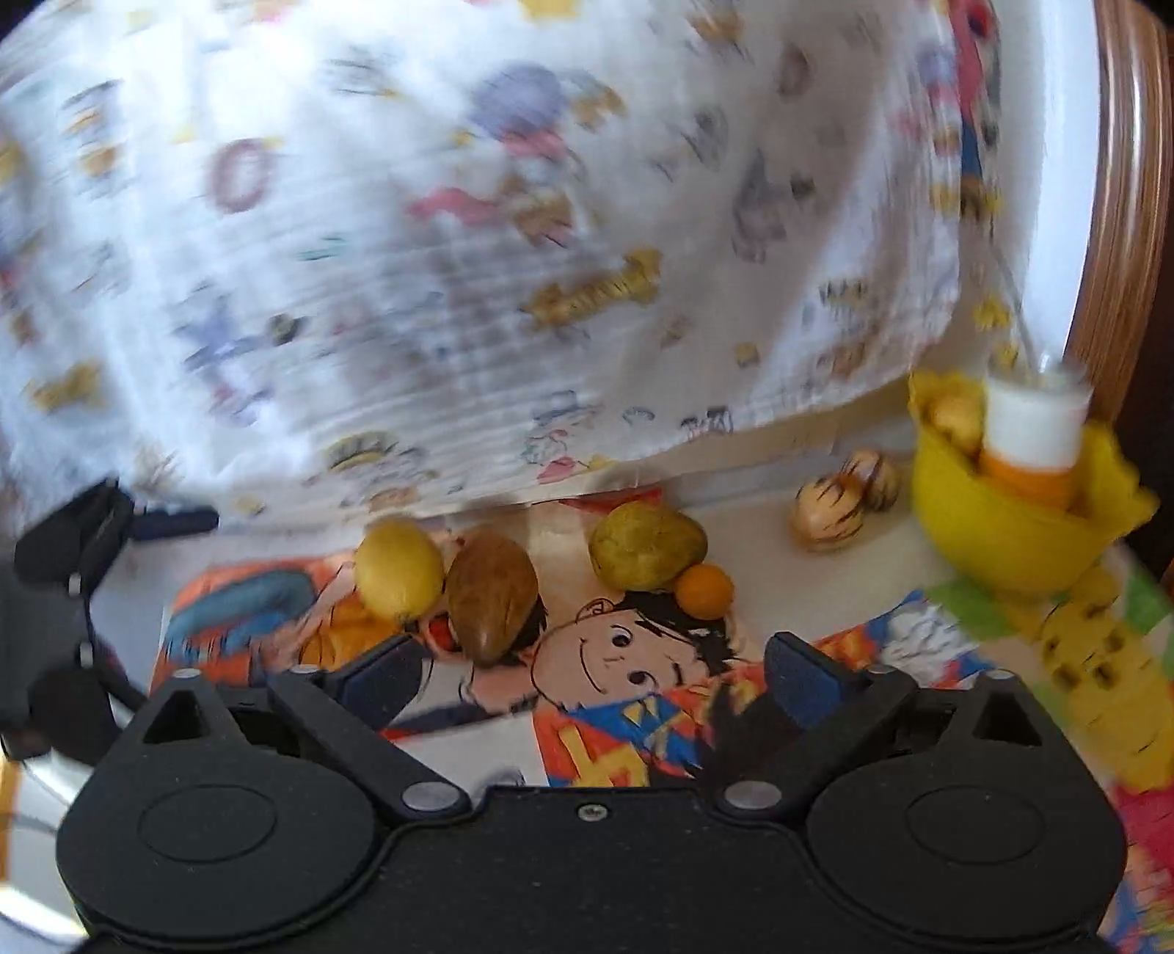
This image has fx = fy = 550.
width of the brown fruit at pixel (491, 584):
4.9 centimeters
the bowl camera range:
27.0 centimeters
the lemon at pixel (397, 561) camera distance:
29.6 centimeters
